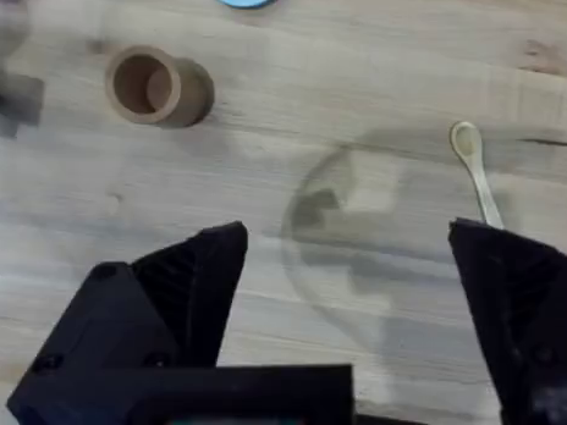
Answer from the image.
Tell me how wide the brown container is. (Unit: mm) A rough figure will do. 54 mm wide.
